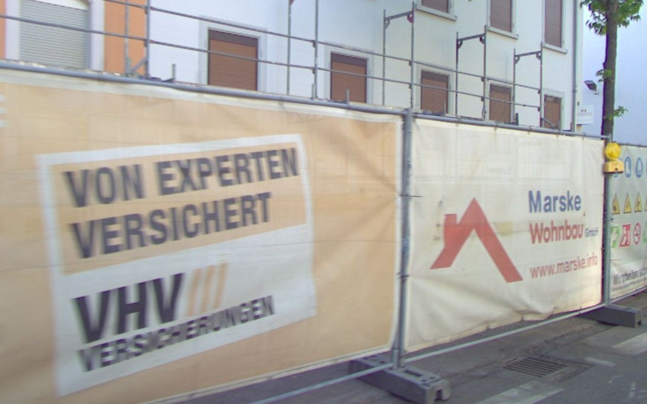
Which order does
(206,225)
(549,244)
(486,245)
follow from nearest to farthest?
(206,225) < (486,245) < (549,244)

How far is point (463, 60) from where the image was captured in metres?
14.4

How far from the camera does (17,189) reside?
2.53 metres

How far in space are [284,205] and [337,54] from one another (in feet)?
28.1

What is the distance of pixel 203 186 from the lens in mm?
3128

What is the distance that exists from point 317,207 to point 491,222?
202 cm

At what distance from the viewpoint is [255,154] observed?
3384 millimetres

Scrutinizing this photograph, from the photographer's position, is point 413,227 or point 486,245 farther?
point 486,245

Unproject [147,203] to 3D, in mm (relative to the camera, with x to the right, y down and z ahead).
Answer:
(-889, 8, 2904)

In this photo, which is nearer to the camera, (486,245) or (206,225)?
(206,225)

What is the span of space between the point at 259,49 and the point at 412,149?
661 centimetres

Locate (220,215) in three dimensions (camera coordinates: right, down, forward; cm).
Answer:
(-57, 7, 320)

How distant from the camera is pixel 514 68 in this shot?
1593 cm

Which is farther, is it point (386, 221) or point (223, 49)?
point (223, 49)

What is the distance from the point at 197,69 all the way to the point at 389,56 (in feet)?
15.6

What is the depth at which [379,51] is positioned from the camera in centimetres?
1232

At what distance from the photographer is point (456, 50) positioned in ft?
46.8

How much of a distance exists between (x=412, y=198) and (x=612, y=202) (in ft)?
11.2

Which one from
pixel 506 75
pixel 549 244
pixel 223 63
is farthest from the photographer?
pixel 506 75

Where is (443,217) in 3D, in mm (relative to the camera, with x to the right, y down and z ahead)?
(939, 111, 4678)

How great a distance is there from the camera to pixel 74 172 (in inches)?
105

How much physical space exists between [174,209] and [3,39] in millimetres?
6086

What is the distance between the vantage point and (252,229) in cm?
337
